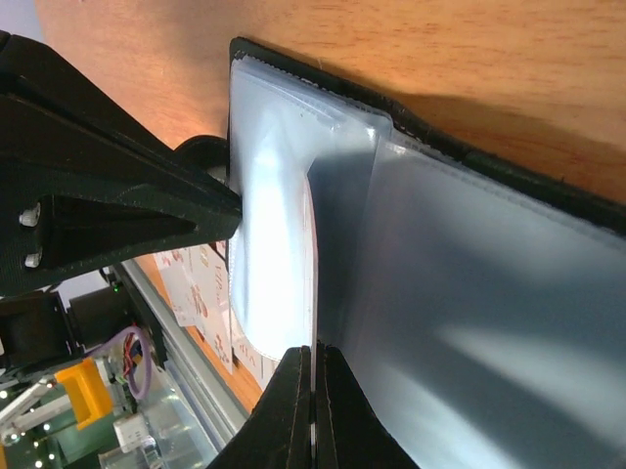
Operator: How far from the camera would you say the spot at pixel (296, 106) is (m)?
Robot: It's about 0.099 meters away.
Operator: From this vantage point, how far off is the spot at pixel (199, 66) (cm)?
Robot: Looks like 16.4 centimeters.
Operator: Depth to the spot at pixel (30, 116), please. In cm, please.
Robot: Maybe 9.4 centimeters.
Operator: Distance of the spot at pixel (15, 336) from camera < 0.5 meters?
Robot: yes
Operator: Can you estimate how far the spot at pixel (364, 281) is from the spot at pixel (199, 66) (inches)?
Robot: My estimate is 4.8 inches.
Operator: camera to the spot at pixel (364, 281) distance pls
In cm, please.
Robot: It's 9.8 centimeters away.
